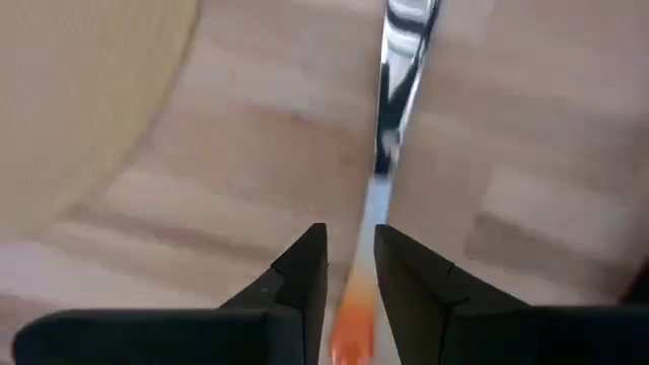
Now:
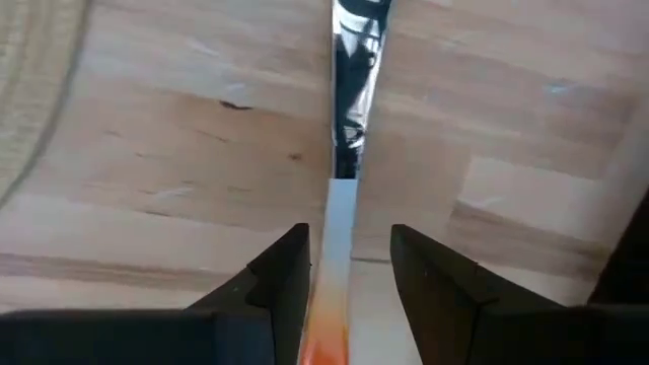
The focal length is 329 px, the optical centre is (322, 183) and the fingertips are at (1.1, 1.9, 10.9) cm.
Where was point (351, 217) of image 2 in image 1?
[384, 216]
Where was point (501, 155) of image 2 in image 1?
[522, 170]
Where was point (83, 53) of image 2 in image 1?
[184, 70]
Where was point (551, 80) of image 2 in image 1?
[570, 107]
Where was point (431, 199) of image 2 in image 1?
[457, 207]
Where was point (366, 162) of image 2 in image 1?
[401, 171]
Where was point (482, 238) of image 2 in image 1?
[504, 247]
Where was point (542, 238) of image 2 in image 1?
[567, 252]
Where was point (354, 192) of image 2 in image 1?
[387, 194]
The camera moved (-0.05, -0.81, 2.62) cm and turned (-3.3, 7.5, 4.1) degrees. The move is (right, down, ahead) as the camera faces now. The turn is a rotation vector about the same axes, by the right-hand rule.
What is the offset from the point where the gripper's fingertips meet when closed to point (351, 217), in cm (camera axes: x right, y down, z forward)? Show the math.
In image 1: (384, 216)
Lens distortion: small
Corrected for the turn = (384, 216) rotated by (3.3, -7.5, -4.1) degrees = (342, 194)
Parallax in y = 194 - 217 = -23 px
Pixels from centre = 194 - 183 = 11 px
Depth = (focal length · move down - pixels from centre · move ahead) / parallax = (329 · (-0.81) - 11 · 2.62) / (-23) = (-266.49 - 28.82) / (-23) = -295.31 / (-23) = 12.8 cm
Right of the camera = (x - centre x) · depth / focal length = (351 - 322) · 12.8 / 329 = 1.1 cm
Down from the camera = (y - centre y) · depth / focal length = (217 - 183) · 12.8 / 329 = 1.3 cm
Offset = (right, down, depth) - fingertips = (1.1, 1.3, 12.8) - (1.1, 1.9, 10.9) = (0.0, -0.6, 1.9) cm
Between the fingers? no
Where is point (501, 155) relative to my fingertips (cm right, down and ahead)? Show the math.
In image 1: (522, 170)
Lens distortion: small
Corrected for the turn = (522, 170) rotated by (3.3, -7.5, -4.1) degrees = (466, 140)
Parallax in x = 466 - 501 = -35 px
Pixels from centre = 466 - 322 = 144 px
Depth = (focal length · move right - pixels from centre · move ahead) / parallax = (329 · (-0.05) - 144 · 2.62) / (-35) = (-16.45 - 377.28) / (-35) = -393.73 / (-35) = 11.2 cm
Right of the camera = (x - centre x) · depth / focal length = (501 - 322) · 11.2 / 329 = 6.1 cm
Down from the camera = (y - centre y) · depth / focal length = (155 - 183) · 11.2 / 329 = -1.0 cm
Offset = (right, down, depth) - fingertips = (6.1, -1.0, 11.2) - (1.1, 1.9, 10.9) = (5.0, -2.9, 0.3) cm
Between the fingers? no
